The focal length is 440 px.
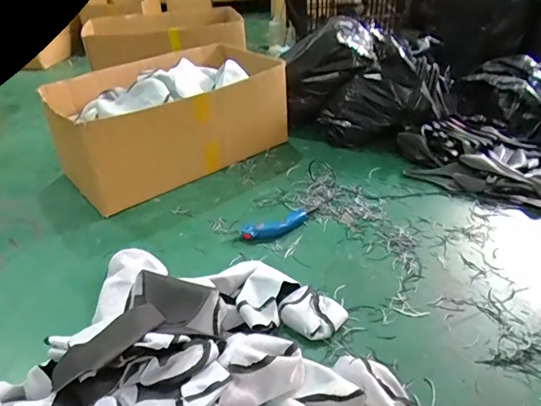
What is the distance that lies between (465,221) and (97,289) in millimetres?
1056

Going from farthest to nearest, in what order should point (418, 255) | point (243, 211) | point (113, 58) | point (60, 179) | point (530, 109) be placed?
point (113, 58) > point (530, 109) > point (60, 179) > point (243, 211) > point (418, 255)

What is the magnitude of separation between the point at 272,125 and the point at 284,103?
0.299 feet

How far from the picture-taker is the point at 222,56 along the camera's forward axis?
1.743 meters

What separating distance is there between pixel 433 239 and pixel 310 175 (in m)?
0.466

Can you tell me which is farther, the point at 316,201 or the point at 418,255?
the point at 316,201

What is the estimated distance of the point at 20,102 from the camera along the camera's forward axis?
214.4 cm

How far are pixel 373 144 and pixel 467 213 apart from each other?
0.465 meters

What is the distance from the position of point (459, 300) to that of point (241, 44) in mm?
1472

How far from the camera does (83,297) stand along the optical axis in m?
1.104

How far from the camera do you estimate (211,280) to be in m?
1.030

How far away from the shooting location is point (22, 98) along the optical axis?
218.2 cm

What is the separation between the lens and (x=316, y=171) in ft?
5.049

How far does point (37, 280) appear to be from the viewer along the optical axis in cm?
116.7

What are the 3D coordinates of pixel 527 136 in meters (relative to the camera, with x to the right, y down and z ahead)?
(0.983, -0.255, 1.701)

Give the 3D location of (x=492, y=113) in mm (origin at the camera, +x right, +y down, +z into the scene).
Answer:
(905, -363, 1816)

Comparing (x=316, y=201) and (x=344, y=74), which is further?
(x=344, y=74)

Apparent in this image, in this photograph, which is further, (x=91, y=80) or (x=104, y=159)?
(x=91, y=80)

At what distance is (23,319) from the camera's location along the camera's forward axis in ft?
3.468

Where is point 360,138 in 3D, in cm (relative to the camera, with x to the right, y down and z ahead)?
(34.3, -24.8, 170.3)

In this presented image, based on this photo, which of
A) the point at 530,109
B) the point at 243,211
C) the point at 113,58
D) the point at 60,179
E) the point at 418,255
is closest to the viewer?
the point at 418,255

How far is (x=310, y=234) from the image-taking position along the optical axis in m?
1.287

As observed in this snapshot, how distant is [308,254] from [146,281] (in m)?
0.462
